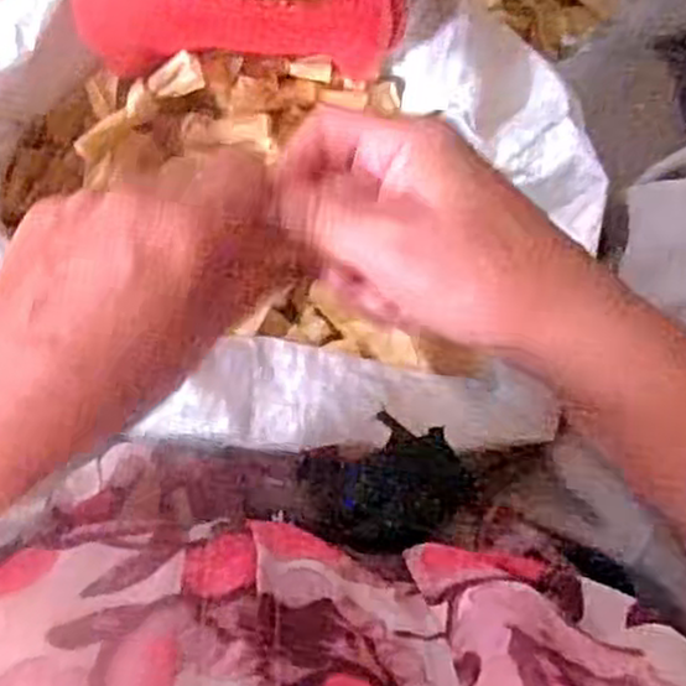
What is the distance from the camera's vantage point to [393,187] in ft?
0.999

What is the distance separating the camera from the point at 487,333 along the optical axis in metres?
0.296

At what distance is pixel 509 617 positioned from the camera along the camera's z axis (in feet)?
0.843

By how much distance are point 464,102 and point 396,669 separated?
28.7cm

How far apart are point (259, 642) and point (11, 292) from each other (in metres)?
0.127

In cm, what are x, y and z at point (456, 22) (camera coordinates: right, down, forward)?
(5.6, -15.9, 44.0)

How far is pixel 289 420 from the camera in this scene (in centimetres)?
43.4

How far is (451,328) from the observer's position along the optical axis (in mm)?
298

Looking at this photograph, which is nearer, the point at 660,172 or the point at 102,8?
the point at 102,8

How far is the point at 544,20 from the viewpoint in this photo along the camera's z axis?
2.619ft

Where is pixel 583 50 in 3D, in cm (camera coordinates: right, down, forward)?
(20.7, -25.7, 79.3)

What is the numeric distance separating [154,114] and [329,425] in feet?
0.643

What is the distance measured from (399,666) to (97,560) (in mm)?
92

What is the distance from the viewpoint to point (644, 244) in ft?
1.408

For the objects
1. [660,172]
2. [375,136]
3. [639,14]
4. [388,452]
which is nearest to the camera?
[375,136]

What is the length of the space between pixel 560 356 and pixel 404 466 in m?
0.094

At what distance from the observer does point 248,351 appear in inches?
18.02

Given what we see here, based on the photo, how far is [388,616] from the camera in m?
0.265

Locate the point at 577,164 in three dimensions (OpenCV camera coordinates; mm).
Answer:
(109, -86, 436)

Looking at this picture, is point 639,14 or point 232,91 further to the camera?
point 639,14

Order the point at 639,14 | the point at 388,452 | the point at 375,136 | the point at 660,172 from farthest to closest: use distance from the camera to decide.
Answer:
the point at 639,14 > the point at 660,172 > the point at 388,452 > the point at 375,136
